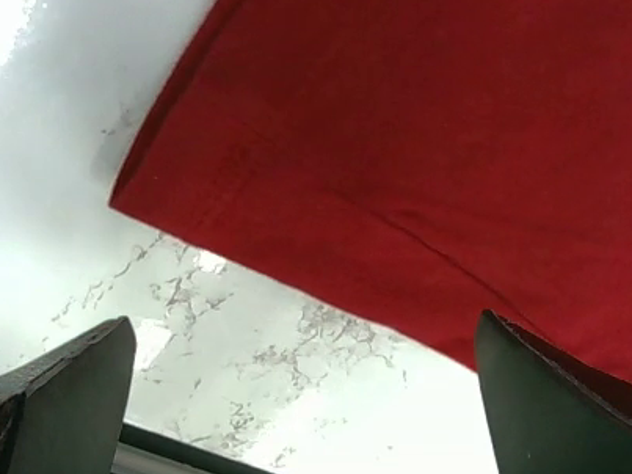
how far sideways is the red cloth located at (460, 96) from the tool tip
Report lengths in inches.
1.6 inches right
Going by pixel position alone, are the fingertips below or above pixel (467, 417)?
above
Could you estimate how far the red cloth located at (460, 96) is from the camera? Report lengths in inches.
~6.2 inches
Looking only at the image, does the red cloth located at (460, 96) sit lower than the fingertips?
no
